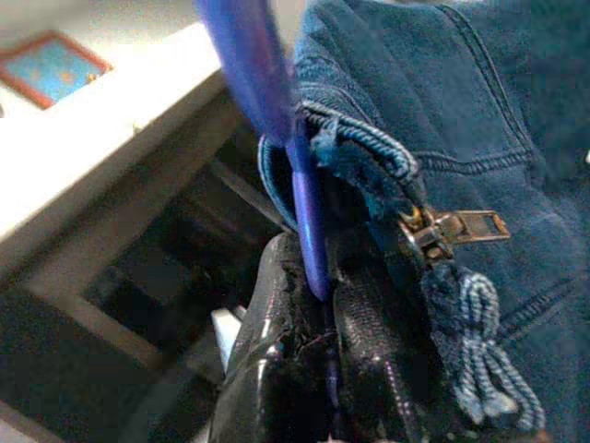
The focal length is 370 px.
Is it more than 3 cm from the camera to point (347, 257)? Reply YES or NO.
YES
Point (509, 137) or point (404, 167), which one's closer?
point (404, 167)
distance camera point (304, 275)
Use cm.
7.1 cm
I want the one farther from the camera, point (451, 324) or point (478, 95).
point (478, 95)
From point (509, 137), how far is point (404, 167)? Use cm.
14.6 cm
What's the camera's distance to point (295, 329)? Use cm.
6.2 cm
